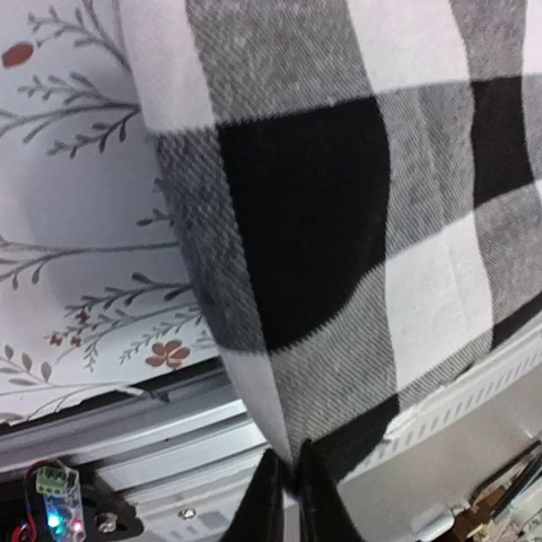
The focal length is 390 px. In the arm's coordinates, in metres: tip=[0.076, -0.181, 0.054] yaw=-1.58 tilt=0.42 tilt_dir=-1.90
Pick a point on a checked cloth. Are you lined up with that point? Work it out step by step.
Checked cloth: at (311, 181)
Where the gripper would land: (265, 408)
Offset right in the image ≈ 0.020 m
Offset up in the image ≈ 0.061 m
Image right, in the arm's axes = (cos(yaw), sin(yaw)) = (cos(-1.58), sin(-1.58)) = (-0.009, -1.000)
Image up, in the arm's axes = (-sin(yaw), cos(yaw)) = (1.000, -0.009)
Move = offset right · image right + offset up · image up = 0.020 · (-0.009, -1.000) + 0.061 · (1.000, -0.009) = (0.061, -0.021) m
Target = tip + move = (0.076, -0.181) + (0.061, -0.021) = (0.137, -0.202) m
Length of the move = √(0.061² + (-0.021)²) = 0.065 m
Lined up (within 0.02 m)? 0.065 ≥ 0.02, so no
